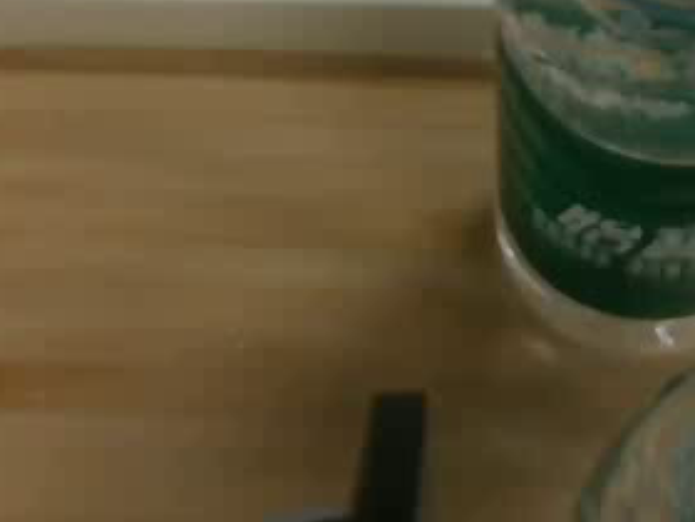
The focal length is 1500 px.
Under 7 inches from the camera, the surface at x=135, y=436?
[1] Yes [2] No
2
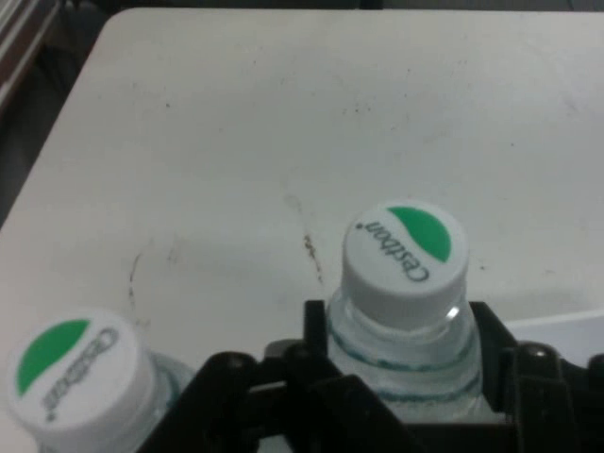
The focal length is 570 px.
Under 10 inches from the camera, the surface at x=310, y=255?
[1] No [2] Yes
1
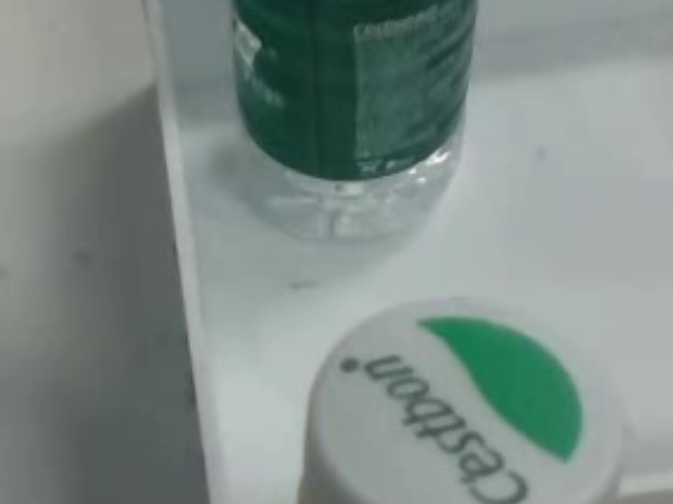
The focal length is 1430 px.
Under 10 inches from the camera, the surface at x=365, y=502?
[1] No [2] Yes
2
